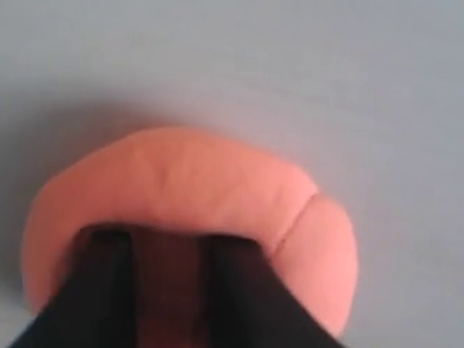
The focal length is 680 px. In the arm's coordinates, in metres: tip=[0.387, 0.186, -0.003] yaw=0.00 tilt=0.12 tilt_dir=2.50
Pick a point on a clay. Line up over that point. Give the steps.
Clay: at (183, 175)
Spot straight below the gripper: (175, 282)
Error right in the picture ~ 0.001 m
Error up in the picture ~ 0.021 m
Picture right, in the arm's axes = (cos(yaw), sin(yaw)) = (cos(0.00), sin(0.00)) = (1.000, 0.000)
Picture up, in the arm's axes = (-sin(yaw), cos(yaw)) = (0.000, 1.000)
Move = error right * picture right + error up * picture up = 0.001 * (1.000, 0.000) + 0.021 * (0.000, 1.000) = (0.001, 0.021) m
New position = tip + move = (0.387, 0.186) + (0.001, 0.021) = (0.388, 0.207) m
Length of the move = sqrt(0.001**2 + 0.021**2) = 0.021 m
Lined up before moving (within 0.02 m)? 0.021 >= 0.02, so no
